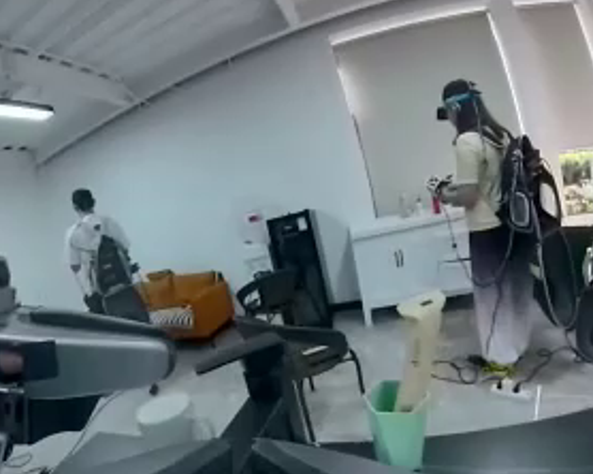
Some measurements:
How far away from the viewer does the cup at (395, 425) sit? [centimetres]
29.9 centimetres
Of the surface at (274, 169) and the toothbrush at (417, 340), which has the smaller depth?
the toothbrush at (417, 340)
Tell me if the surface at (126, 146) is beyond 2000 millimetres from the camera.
yep
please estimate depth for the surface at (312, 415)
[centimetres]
157.5 centimetres
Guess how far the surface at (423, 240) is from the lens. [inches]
96.9 inches
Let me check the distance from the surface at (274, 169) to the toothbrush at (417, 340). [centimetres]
290.1 centimetres
